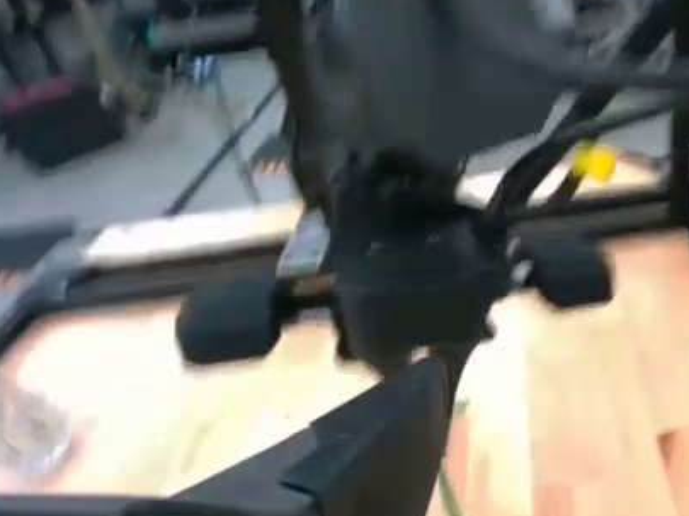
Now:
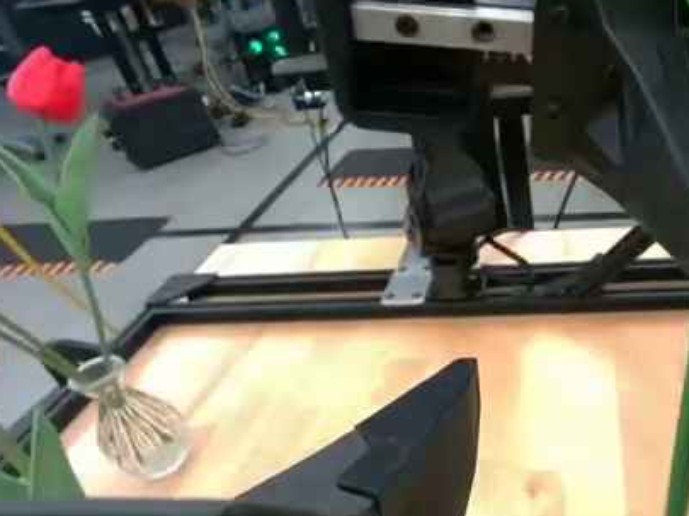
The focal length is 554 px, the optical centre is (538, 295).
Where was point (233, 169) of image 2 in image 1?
[146, 163]
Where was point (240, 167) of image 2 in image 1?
[153, 160]
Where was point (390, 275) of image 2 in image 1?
[287, 236]
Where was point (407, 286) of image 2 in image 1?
[304, 251]
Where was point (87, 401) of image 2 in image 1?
out of view
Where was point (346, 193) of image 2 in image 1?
[270, 177]
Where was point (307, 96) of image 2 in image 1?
[195, 69]
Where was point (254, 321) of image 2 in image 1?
[143, 303]
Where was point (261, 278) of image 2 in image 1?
[148, 259]
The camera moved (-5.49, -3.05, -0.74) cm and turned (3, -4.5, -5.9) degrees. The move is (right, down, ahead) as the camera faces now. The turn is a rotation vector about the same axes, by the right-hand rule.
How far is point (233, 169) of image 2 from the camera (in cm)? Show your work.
Same point in image 1: (146, 163)
Lens distortion: small
Corrected for the turn = (146, 163) rotated by (-3, 4.5, 5.9) degrees = (225, 164)
Shift in x = 225 - 233 = -8 px, too small to triangulate
Depth: about 336.0 cm
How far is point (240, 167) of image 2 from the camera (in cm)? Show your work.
Same point in image 1: (153, 160)
Lens distortion: small
Corrected for the turn = (153, 160) rotated by (-3, 4.5, 5.9) degrees = (232, 162)
Shift in x = 232 - 240 = -8 px, too small to triangulate
Depth: about 337.3 cm
